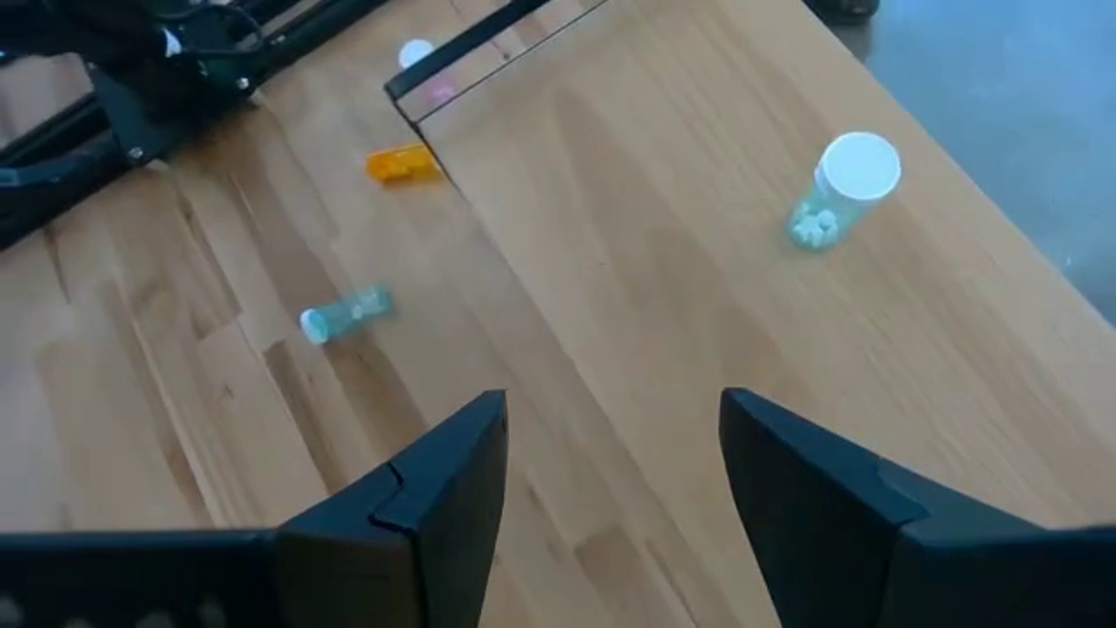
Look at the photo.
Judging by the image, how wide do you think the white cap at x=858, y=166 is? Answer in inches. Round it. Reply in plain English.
From the image, the width of the white cap at x=858, y=166 is estimated at 1 in.
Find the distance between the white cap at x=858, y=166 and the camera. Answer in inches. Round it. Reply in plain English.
The range from the camera to the white cap at x=858, y=166 is 8 in.
